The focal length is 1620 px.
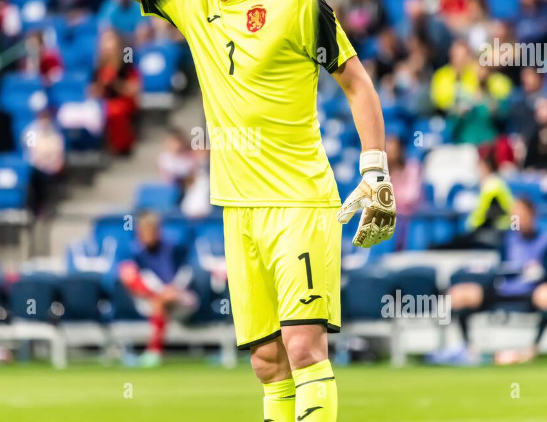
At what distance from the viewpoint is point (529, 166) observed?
651 inches

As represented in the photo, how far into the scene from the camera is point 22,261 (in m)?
18.1

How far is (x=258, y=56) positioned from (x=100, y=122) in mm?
12402

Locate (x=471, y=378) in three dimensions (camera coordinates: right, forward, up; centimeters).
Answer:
(166, 1360, -140)

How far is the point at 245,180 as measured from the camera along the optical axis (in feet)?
23.1

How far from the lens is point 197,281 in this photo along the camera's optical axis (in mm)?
15937

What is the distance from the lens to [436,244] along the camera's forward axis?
632 inches

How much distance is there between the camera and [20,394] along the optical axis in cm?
1282

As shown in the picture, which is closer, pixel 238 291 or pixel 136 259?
pixel 238 291

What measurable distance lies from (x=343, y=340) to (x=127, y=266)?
2322 mm

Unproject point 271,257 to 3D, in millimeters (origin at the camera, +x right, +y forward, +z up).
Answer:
(-10, 6975, -202)

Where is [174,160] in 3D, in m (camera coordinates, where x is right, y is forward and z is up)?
(-1.08, 17.62, 0.55)

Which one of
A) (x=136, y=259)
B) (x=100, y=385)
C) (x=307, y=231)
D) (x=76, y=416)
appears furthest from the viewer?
(x=136, y=259)

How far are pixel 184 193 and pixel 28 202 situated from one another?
210cm

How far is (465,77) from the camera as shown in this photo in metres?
17.3

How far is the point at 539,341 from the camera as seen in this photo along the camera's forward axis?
15.3 m

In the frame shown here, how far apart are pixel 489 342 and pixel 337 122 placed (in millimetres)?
3333

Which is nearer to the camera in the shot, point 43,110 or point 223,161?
point 223,161

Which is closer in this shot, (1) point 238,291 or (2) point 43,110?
(1) point 238,291

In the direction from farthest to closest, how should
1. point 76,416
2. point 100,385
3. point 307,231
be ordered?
point 100,385
point 76,416
point 307,231

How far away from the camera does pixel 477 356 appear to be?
1513cm

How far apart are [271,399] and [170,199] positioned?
34.7ft

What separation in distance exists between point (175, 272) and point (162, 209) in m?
1.20
